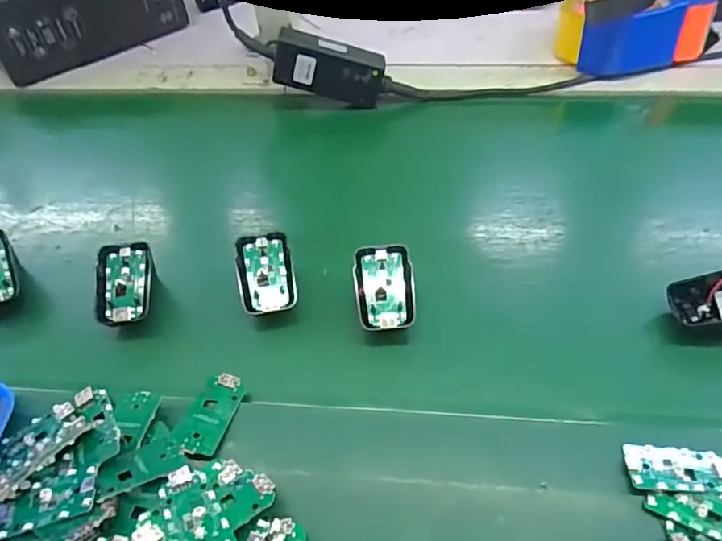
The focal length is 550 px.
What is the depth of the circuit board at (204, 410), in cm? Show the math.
Edges: (229, 374), (187, 455)
Real size ~ 6.5 cm
Apparent size = sqrt((229 - 187)**2 + (455 - 374)**2) = 91 px
Distance = focal length * real size / apparent size = 550 * 6.5 / 91 = 39.3 cm
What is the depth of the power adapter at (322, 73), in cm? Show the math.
Edges: (275, 52), (382, 85)
Real size ~ 12.1 cm
Apparent size = sqrt((382 - 275)**2 + (85 - 52)**2) = 112 px
Distance = focal length * real size / apparent size = 550 * 12.1 / 112 = 59.4 cm
